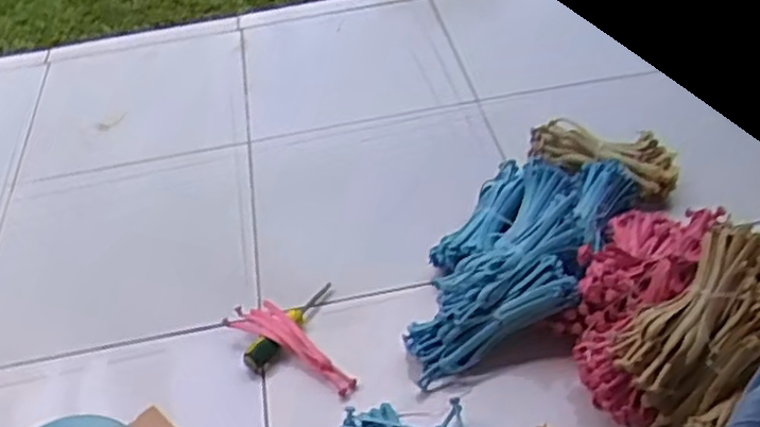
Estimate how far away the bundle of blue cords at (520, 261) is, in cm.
98.8
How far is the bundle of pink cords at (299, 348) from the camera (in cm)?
99.7
